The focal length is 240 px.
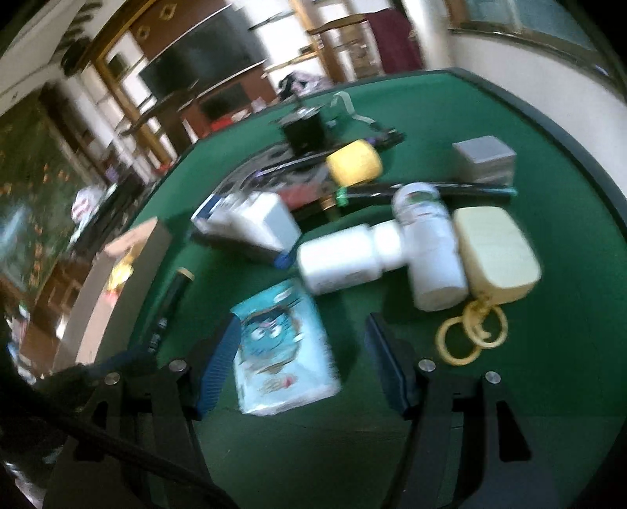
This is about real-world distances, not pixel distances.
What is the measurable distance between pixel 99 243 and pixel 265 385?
1727mm

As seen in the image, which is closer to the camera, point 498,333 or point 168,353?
point 498,333

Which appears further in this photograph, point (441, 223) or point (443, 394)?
point (441, 223)

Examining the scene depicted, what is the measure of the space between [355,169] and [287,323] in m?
0.130

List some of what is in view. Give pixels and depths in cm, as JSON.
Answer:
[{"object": "green-capped marker", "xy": [372, 194], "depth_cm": 16.4}, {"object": "yellow roll", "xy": [355, 163], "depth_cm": 18.0}, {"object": "grey box", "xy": [484, 159], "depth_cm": 12.3}, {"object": "light-blue tissue pack", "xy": [282, 349], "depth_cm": 12.3}, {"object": "cream case", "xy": [496, 255], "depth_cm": 9.1}]

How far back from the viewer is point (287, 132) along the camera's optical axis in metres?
0.255

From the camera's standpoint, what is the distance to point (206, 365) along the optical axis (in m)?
0.073

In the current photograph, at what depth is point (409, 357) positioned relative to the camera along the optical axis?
7.5cm

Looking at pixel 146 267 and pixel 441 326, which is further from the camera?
pixel 146 267

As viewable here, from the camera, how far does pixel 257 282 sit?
0.593 ft

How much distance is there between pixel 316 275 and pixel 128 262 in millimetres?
232

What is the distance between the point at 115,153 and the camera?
2.292 metres

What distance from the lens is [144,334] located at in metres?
0.195

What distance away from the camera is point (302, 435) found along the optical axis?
0.101 m

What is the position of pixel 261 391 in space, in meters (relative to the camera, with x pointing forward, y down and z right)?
(0.109, 0.068, -0.021)

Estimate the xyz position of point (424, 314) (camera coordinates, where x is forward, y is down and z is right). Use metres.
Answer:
(0.116, 0.030, 0.066)

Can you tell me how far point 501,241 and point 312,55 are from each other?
216.1 cm

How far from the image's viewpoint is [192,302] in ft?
0.645
